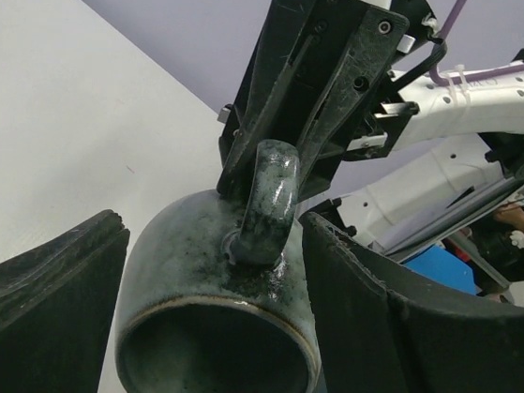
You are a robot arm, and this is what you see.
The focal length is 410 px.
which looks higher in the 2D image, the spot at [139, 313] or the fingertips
the fingertips
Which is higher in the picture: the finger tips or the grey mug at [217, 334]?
the finger tips
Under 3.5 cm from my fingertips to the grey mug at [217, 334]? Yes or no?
no
